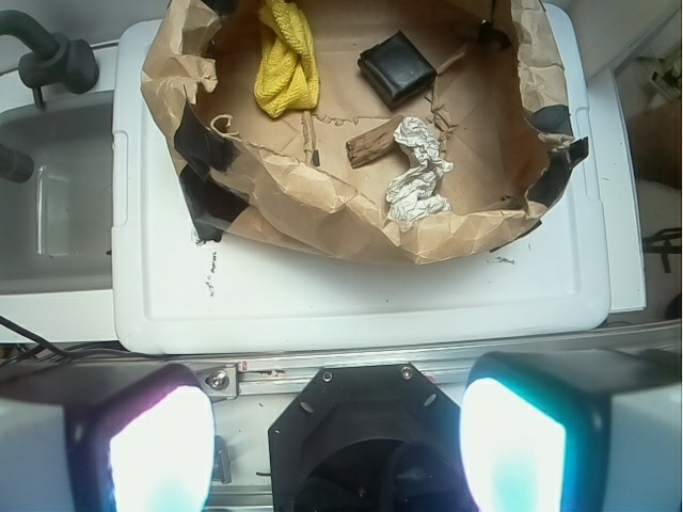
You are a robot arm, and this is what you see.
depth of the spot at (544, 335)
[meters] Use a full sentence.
Measured from the camera, the spot at (544, 335) is 0.317 meters away.
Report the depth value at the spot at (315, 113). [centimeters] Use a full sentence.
The spot at (315, 113) is at a depth of 31.2 centimeters.
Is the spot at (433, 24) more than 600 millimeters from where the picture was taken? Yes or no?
No
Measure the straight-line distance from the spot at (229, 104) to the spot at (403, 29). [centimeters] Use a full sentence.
A string stretched from the spot at (229, 104) to the spot at (403, 29) would measure 17.2 centimeters.
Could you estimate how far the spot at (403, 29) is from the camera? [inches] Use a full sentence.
In camera coordinates, the spot at (403, 29) has a depth of 12.2 inches.
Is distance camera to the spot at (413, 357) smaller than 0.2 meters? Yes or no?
No
